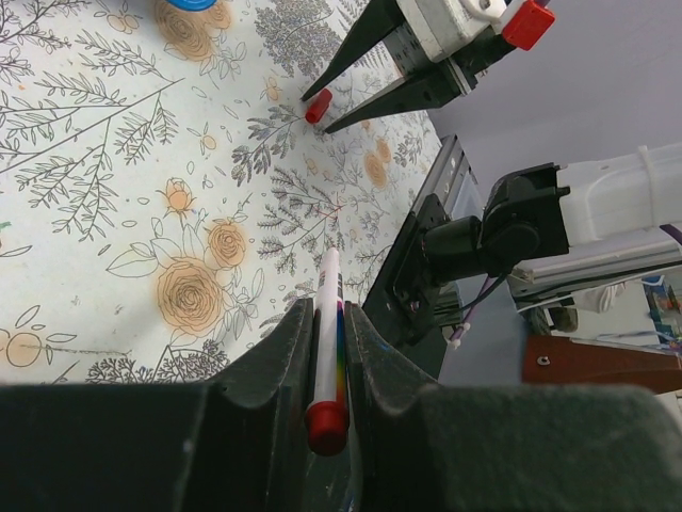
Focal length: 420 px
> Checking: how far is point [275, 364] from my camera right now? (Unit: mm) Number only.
87
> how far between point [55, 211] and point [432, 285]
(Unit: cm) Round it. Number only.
35
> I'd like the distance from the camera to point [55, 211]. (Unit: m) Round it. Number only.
0.18
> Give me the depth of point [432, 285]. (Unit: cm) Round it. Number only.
44
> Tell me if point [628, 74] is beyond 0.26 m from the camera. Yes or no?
Yes
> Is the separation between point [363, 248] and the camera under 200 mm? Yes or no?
No
